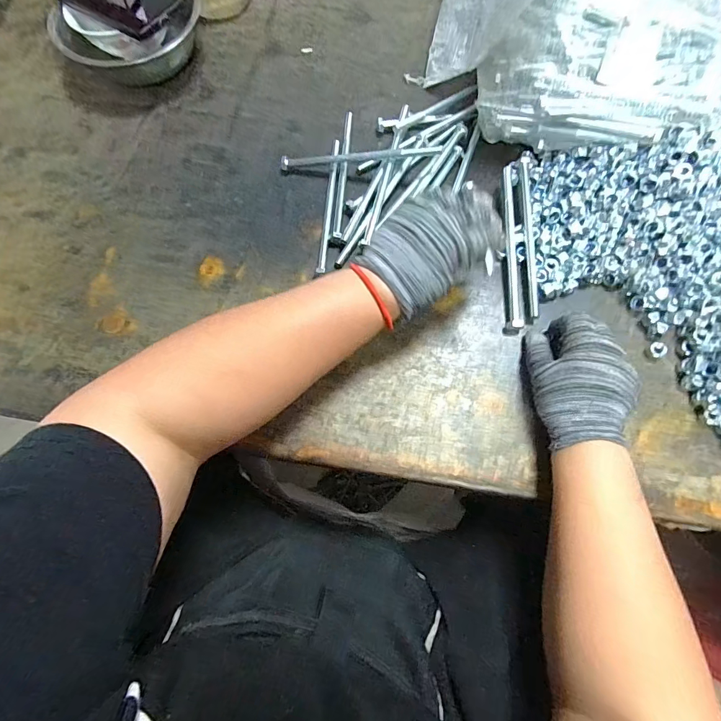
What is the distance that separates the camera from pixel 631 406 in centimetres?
34.5

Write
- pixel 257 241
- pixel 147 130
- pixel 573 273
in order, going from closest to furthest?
pixel 573 273 → pixel 257 241 → pixel 147 130

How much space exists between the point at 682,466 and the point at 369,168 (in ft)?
1.509

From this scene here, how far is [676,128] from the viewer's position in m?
0.411

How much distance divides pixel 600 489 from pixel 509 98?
0.410 metres

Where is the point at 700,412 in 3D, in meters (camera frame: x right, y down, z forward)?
(0.325, 0.050, 0.382)

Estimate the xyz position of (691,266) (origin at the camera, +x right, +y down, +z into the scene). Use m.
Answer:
(0.322, -0.091, 0.389)

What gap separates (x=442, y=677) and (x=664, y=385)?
0.345 metres

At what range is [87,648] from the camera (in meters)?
0.181

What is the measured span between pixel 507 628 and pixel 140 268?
533 mm

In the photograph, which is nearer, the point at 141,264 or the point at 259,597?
the point at 259,597

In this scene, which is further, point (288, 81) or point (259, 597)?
point (288, 81)

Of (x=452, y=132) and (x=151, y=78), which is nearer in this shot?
(x=452, y=132)

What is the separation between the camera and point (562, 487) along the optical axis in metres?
0.329

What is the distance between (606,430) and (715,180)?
29.1 centimetres

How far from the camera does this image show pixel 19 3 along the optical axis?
0.594 metres

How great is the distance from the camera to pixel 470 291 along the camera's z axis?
1.431 feet

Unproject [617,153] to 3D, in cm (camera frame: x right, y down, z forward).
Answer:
(27.8, -22.3, 43.1)

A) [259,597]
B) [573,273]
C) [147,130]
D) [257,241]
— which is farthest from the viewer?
[147,130]

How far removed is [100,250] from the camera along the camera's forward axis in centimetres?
46.5

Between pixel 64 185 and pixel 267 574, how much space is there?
0.516m

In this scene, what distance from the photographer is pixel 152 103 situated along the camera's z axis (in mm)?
534

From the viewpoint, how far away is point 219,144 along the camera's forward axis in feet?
1.683
